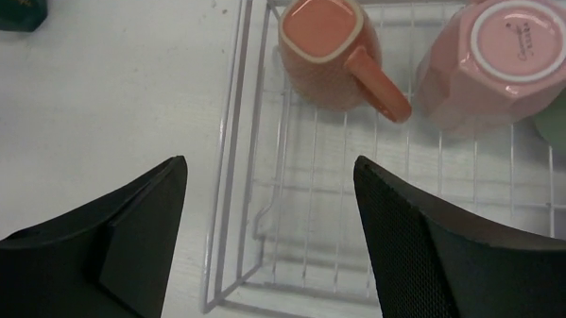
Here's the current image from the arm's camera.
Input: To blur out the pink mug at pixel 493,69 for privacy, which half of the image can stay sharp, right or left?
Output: left
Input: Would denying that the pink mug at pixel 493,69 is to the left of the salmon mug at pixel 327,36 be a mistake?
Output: no
